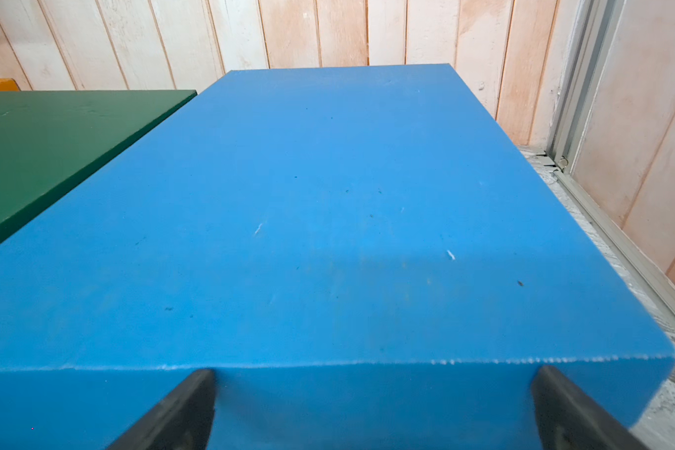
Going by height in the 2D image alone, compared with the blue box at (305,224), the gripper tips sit lower.
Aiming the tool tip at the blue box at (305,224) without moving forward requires 0.032 m left and 0.015 m up.
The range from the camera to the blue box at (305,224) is 0.142 m.
